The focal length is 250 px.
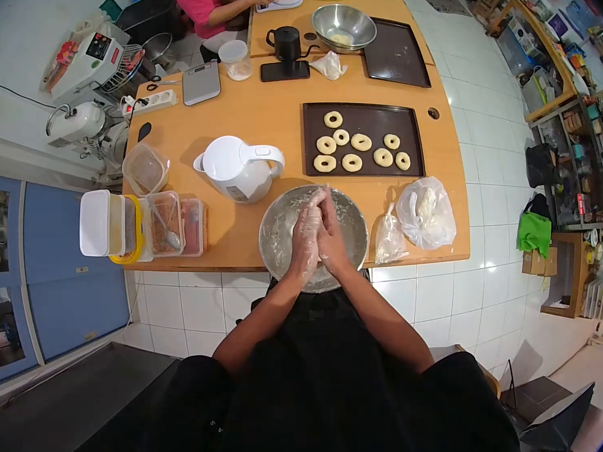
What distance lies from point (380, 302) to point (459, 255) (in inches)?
18.03

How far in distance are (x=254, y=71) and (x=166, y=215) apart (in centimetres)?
54.9

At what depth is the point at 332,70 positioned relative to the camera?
68.0 centimetres

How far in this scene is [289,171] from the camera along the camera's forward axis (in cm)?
70.4

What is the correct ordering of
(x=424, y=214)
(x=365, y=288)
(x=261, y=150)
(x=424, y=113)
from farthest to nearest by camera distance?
1. (x=424, y=113)
2. (x=424, y=214)
3. (x=261, y=150)
4. (x=365, y=288)

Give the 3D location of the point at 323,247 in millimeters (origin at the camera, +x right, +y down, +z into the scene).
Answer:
(38, 37, 425)

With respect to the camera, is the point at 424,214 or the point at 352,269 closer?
the point at 352,269

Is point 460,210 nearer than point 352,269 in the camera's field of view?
No

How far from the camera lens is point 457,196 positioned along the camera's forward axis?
686 millimetres

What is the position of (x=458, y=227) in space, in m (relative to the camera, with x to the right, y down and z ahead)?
(0.509, 0.000, 0.684)

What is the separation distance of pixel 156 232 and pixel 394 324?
619 millimetres

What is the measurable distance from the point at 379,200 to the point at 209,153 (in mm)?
481

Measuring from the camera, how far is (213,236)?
707mm

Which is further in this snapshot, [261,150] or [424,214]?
[424,214]

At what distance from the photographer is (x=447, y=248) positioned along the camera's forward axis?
2.266 feet

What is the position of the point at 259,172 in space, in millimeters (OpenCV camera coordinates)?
(-108, -140, 634)

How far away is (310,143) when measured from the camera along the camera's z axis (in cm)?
70.1

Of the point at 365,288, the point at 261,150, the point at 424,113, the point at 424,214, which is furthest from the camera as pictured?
the point at 424,113

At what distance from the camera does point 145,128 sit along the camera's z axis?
2.327 feet

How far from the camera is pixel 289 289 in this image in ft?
1.38

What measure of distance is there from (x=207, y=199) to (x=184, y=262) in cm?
20.4

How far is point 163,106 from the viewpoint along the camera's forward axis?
2.287 feet

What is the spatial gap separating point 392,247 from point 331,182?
25.5cm
